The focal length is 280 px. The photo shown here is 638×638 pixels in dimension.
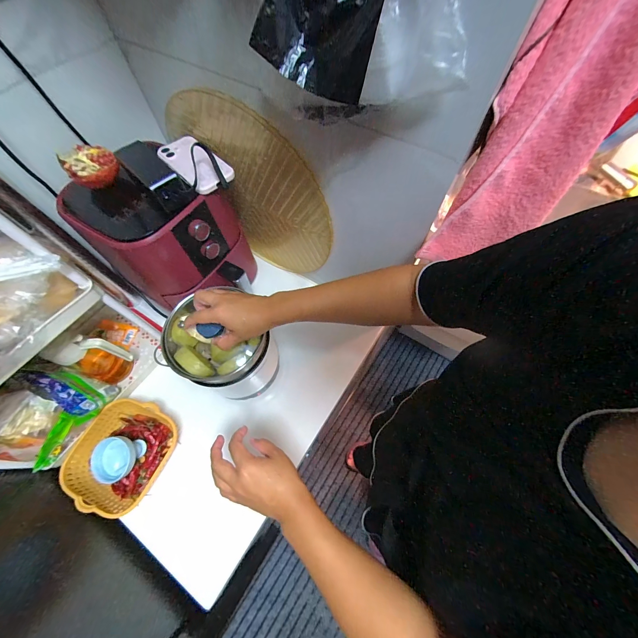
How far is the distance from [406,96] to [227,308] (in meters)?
0.327

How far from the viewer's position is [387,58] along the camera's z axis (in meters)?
0.244

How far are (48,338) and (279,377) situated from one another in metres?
0.401

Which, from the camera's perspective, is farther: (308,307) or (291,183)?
(291,183)

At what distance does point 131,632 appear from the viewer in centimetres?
41.0

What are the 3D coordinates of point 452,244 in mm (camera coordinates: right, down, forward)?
(199, -111, 413)

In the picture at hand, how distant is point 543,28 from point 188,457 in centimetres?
77.2

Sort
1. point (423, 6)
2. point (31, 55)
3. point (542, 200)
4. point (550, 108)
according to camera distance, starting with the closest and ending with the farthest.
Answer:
point (423, 6)
point (550, 108)
point (542, 200)
point (31, 55)

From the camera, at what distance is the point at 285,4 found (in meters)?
0.225

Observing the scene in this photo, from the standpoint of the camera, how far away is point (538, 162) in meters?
0.305

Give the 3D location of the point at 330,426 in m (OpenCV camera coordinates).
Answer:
(0.023, 0.226, 0.581)

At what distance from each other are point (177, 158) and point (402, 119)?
0.413 m

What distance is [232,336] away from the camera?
1.384 feet

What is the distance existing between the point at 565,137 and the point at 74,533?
912mm

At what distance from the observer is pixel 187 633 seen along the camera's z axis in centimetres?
43.8

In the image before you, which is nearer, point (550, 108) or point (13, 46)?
point (550, 108)

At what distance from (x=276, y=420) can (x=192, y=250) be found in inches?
15.70

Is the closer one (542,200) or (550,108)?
(550,108)

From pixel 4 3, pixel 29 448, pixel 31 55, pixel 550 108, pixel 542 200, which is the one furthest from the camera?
pixel 29 448

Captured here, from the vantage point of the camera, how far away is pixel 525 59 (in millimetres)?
245

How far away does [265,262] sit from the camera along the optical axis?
78.5 centimetres

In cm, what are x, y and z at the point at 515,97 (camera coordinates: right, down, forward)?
(18.7, -21.1, 26.3)

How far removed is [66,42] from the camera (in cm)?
44.0
